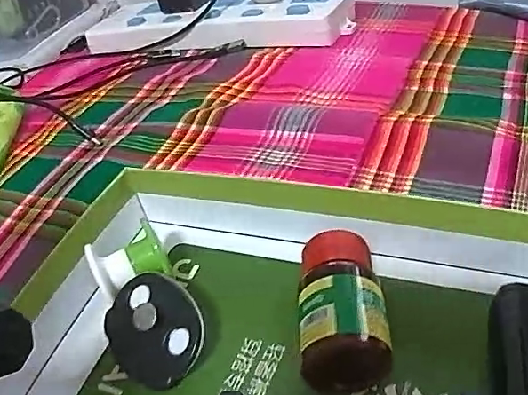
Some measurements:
Would the brown jar lead if the brown jar and the white power strip got reeled in toward the camera together?
Answer:
Yes
To push the brown jar aside, should the gripper travel along the right or left part of the frame?
Answer:
Right
If the robot shifts sideways to the camera's left, does it go away from or toward the brown jar?
Answer:
Away from
